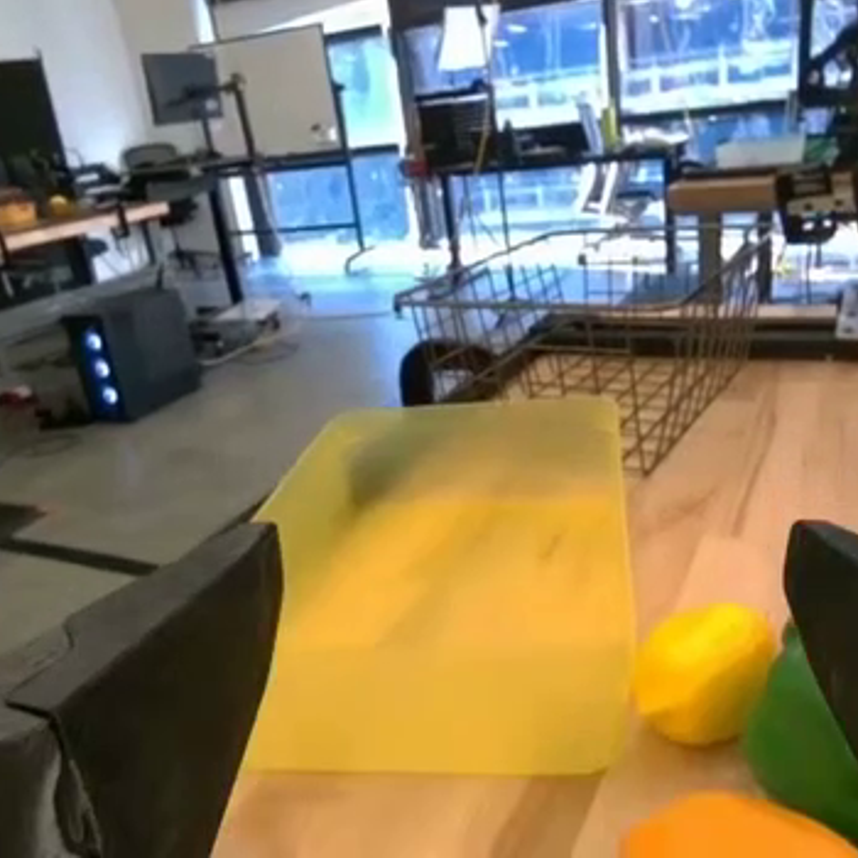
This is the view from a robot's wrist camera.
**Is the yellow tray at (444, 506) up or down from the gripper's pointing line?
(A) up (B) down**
(B)

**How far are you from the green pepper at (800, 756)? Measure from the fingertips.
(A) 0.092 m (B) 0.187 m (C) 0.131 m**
(B)

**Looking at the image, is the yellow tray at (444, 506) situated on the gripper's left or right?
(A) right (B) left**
(B)

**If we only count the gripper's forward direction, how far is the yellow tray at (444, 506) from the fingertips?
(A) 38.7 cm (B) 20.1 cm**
(A)

